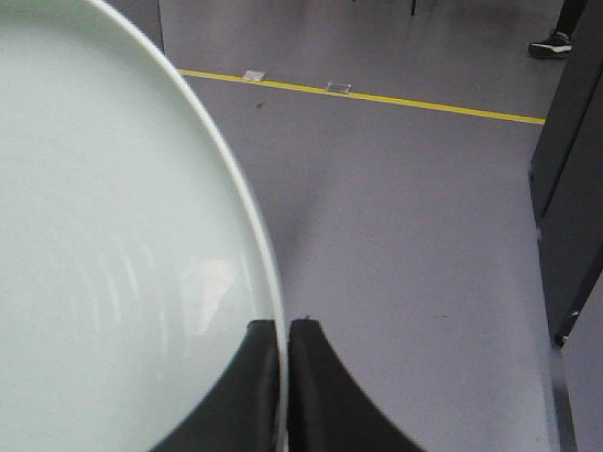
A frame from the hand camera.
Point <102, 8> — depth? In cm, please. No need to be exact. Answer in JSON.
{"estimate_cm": 12}
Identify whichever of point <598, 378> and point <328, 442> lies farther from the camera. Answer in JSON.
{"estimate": "point <598, 378>"}
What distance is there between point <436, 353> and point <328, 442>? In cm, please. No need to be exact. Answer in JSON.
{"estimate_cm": 143}
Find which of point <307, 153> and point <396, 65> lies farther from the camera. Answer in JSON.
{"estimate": "point <396, 65>"}
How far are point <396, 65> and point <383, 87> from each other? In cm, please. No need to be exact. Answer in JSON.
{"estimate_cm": 29}
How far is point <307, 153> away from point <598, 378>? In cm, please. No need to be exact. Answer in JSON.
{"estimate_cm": 137}
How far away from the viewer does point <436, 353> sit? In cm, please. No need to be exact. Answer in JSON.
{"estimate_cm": 143}
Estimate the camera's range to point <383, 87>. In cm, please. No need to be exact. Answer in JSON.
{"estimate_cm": 270}
